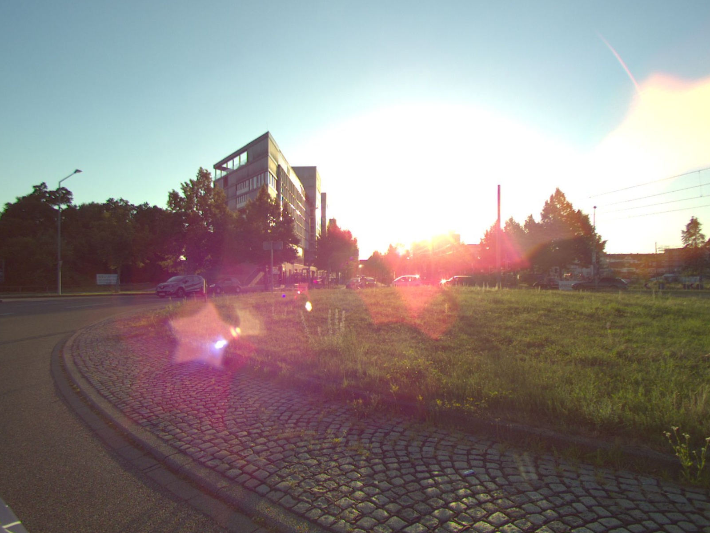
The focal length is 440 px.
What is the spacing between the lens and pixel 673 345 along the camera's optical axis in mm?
7219

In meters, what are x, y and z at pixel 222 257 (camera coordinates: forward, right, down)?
(47.50, -14.39, -0.92)

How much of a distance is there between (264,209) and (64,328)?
41089mm

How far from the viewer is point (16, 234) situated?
54.5 metres

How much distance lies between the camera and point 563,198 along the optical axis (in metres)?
71.1

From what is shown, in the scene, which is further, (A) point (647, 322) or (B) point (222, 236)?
(B) point (222, 236)

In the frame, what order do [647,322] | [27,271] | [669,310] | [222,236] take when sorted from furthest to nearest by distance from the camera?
[27,271] > [222,236] > [669,310] > [647,322]

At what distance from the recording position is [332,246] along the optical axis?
79226 mm

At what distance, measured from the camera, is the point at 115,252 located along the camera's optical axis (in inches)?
1612

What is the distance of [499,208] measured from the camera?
1474 inches

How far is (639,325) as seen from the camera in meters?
9.81

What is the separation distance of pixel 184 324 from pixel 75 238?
69606 mm

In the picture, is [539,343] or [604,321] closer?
[539,343]

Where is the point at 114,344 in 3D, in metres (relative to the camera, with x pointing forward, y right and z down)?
(8.53, -4.78, 1.51)

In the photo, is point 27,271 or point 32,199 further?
point 32,199

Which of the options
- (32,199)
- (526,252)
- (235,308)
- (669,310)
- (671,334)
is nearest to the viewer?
(671,334)

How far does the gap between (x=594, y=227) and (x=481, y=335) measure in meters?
58.1

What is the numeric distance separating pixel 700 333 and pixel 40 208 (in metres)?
72.0

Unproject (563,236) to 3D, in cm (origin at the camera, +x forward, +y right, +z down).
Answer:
(6666, 3016, -424)

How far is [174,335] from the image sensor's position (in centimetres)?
882

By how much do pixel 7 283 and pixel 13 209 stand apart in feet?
53.3

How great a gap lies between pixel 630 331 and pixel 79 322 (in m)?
14.8

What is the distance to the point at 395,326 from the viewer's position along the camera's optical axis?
9.66 metres
